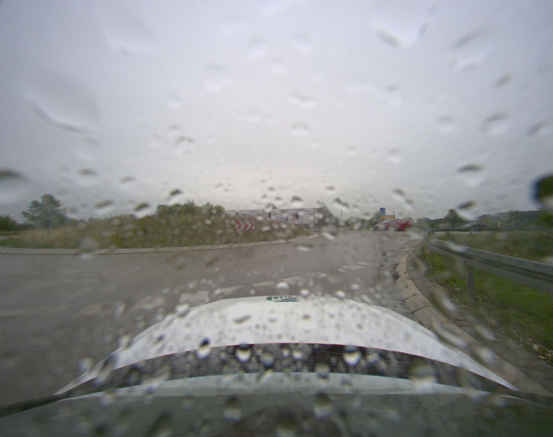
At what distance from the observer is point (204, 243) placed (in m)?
11.4

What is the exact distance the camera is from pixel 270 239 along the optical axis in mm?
13695

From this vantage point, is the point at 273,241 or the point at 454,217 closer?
the point at 273,241

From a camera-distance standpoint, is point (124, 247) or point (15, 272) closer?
point (15, 272)

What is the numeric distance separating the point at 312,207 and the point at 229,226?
20.4 m

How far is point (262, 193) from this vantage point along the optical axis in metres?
14.4

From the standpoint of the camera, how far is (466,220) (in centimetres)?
3951

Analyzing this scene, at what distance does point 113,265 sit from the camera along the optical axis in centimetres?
709

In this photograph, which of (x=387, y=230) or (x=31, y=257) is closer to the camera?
(x=31, y=257)

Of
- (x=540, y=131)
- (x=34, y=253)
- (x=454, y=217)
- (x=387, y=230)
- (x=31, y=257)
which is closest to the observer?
(x=540, y=131)

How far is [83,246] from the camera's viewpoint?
10.4 m

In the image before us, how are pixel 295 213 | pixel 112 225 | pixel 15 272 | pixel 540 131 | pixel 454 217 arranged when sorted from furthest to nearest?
pixel 454 217 → pixel 295 213 → pixel 112 225 → pixel 15 272 → pixel 540 131

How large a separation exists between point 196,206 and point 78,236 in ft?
30.0

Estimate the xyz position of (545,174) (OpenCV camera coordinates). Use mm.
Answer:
(3690, -585, 2883)

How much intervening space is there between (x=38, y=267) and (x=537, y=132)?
492 inches

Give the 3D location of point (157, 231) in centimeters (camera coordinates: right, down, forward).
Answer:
(-809, 95, 1357)

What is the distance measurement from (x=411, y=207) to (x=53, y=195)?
53.2 m

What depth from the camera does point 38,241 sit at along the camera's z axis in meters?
11.1

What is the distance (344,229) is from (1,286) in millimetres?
34460

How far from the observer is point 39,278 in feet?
17.9

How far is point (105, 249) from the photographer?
32.9ft

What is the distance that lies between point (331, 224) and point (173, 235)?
110 ft

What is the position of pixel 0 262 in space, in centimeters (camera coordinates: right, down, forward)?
(-1040, 164, 769)
